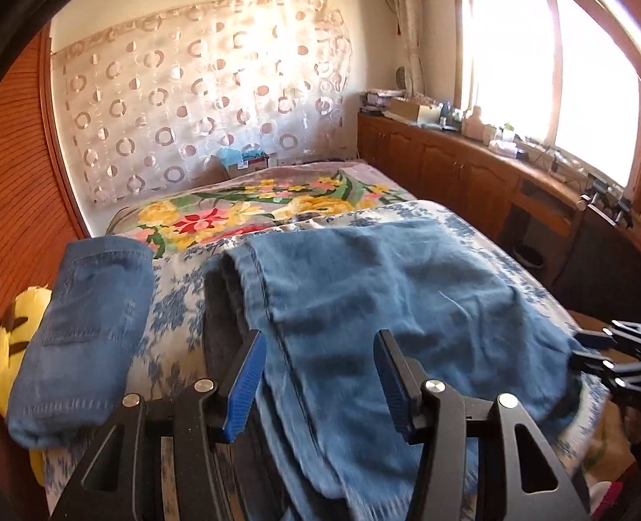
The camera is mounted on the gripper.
closer to camera (pixel 273,62 vs pixel 377,134): Pixel 273,62.
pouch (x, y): Can't see any pouch.
depth order the flowered blanket at 242,205 vs pixel 303,460 - farther: The flowered blanket at 242,205.
